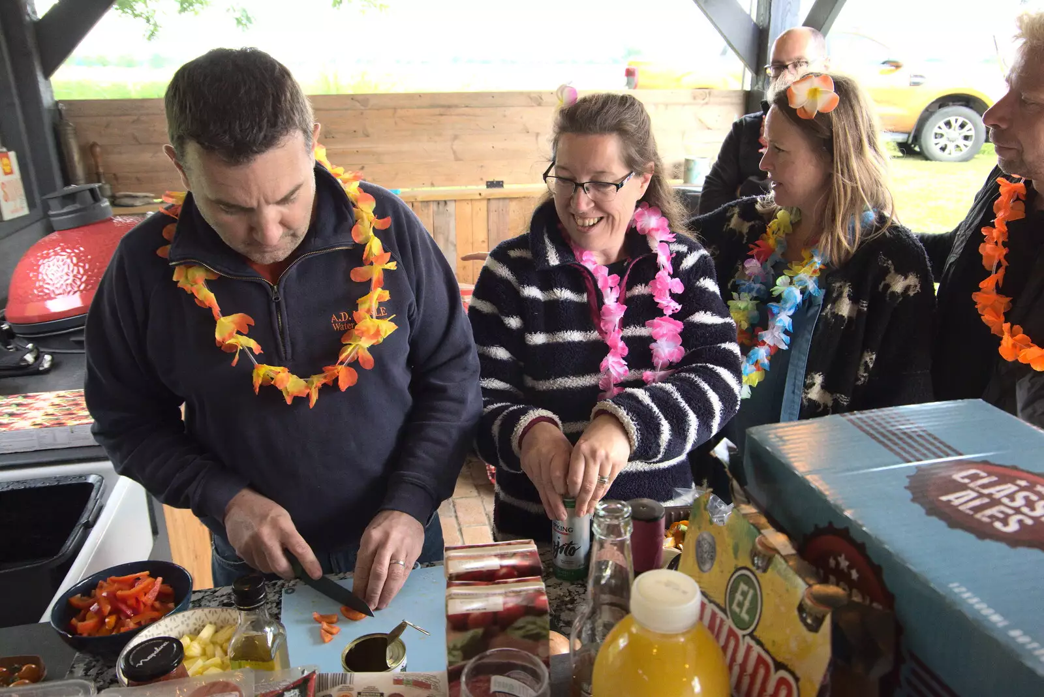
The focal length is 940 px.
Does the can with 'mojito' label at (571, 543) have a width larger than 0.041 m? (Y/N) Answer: Y
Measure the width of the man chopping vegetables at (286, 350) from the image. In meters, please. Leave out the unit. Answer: 0.6
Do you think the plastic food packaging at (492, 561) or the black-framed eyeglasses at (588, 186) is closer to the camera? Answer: plastic food packaging
